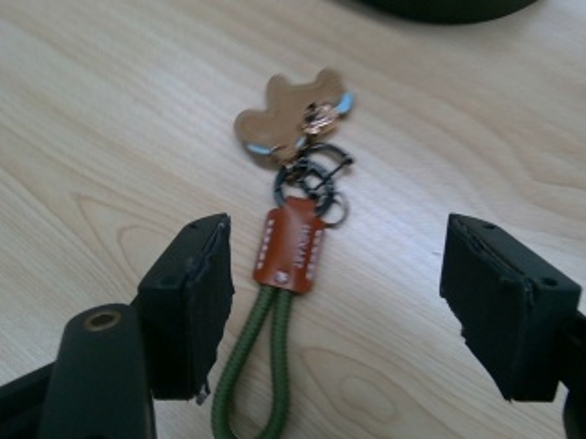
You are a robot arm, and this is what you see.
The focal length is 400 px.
- Estimate the tan leather charm at (x=293, y=233)'s real width, not how big it looks in the image.
- 2.4 centimetres
- What is the length of the tan leather charm at (x=293, y=233) at its widest or tallest, whichever is longer?
- 3.9 centimetres
